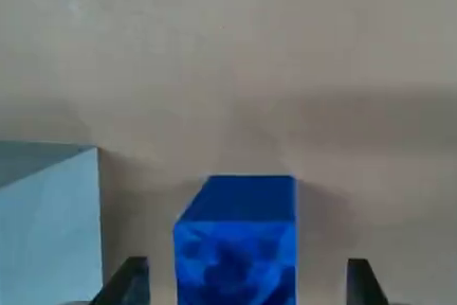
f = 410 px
Input: To slide the blue toy until it touches the grey block at pixel (17,216), which way, left or right, must the blue toy be pushed as seen in the image?
Output: left
Input: Judging by the camera image, is 'the gripper is not to the left of the grey block at pixel (17,216)' true or false?
Output: true
